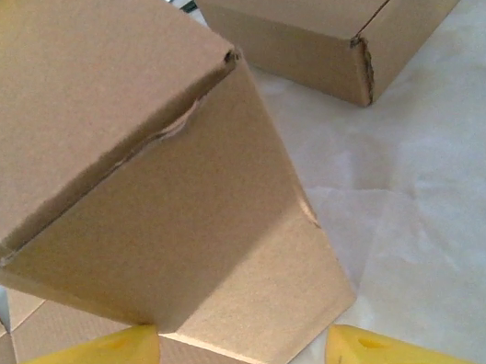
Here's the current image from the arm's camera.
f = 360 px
In this view, is the lid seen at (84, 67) located to the left of the fingertips? Yes or no? Answer: Yes
In this photo, is the box seen at (149, 203) on the left or the right side of the gripper? Answer: Left
The lid is the goal: which vertical direction on screen gets the box seen at (149, 203) there? Answer: Up
